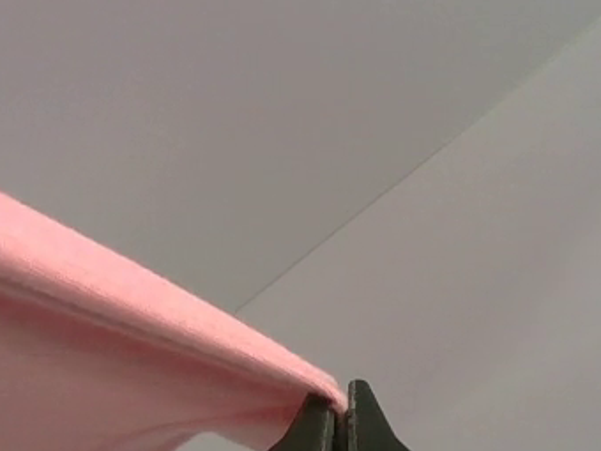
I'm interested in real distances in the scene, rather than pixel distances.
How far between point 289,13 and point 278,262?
0.249 meters

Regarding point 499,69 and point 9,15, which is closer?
point 9,15

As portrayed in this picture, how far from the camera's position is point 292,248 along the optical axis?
675 millimetres

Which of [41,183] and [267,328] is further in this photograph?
[267,328]

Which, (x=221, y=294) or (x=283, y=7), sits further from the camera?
(x=221, y=294)

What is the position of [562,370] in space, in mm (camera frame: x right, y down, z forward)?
(158, 87, 402)

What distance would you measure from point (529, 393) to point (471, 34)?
282 millimetres

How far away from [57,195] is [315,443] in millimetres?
561

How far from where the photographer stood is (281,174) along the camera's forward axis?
61.9 centimetres

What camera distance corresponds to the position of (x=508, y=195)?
518 millimetres

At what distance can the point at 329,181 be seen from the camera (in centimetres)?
62.6

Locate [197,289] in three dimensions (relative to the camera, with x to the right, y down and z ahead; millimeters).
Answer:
(-103, 65, 704)

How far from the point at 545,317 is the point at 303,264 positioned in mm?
293

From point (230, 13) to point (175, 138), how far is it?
116mm

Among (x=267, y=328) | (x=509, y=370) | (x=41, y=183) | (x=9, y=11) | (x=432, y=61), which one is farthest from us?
(x=267, y=328)

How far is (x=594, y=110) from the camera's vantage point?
19.50 inches

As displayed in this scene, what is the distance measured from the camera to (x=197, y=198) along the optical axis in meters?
0.631

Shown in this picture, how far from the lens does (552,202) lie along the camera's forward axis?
0.481m

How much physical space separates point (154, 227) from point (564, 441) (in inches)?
16.13

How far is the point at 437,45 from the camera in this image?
0.548 meters

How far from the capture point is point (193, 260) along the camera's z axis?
0.678 meters

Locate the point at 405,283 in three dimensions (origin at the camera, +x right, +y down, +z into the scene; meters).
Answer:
(0.085, 0.047, 0.554)

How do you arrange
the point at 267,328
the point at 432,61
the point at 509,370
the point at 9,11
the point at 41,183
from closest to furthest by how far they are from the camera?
the point at 509,370
the point at 9,11
the point at 432,61
the point at 41,183
the point at 267,328
